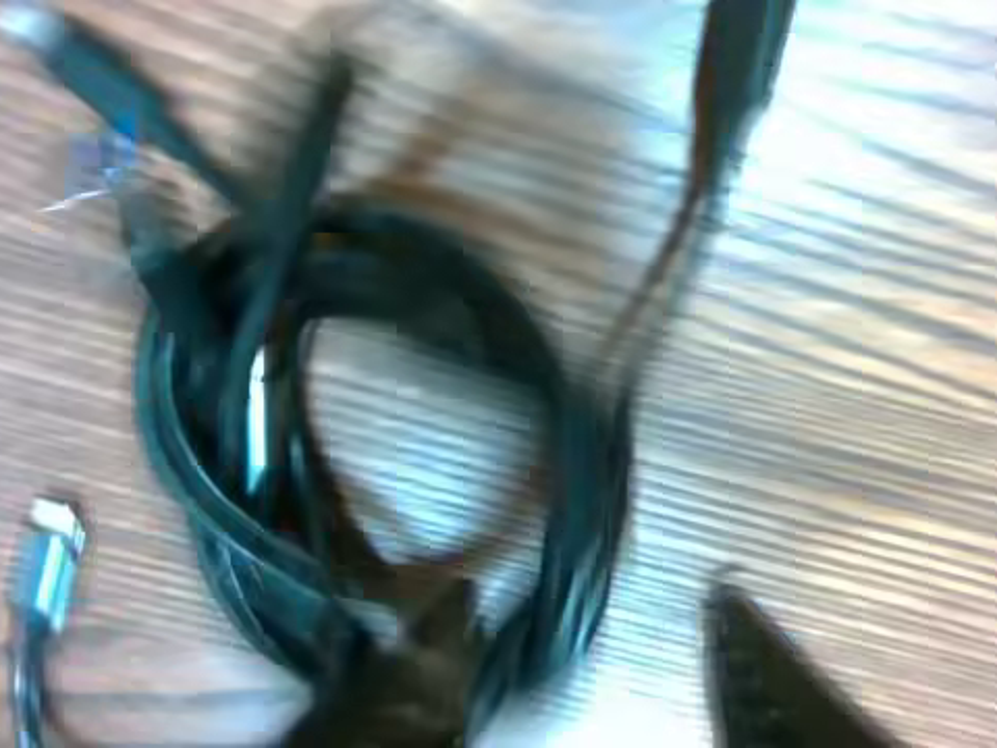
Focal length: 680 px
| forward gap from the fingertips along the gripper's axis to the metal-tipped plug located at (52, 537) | 5.6 cm |
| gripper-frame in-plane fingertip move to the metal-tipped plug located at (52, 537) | left: 13.0 cm, down: 3.3 cm |
